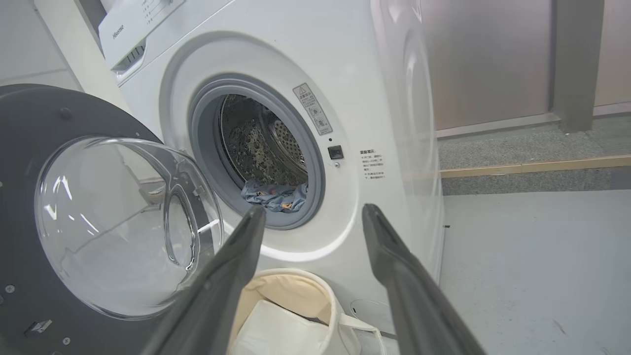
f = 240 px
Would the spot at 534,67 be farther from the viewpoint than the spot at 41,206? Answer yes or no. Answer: yes
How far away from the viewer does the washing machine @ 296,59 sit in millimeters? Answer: roughly 328 millimeters
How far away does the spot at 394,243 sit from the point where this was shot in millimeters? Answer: roughly 78 millimeters
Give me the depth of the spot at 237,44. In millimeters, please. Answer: roughly 371 millimeters
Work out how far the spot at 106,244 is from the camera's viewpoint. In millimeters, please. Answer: roughly 314 millimeters
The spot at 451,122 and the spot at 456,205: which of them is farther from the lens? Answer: the spot at 451,122
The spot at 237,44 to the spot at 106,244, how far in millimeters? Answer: roughly 339 millimeters
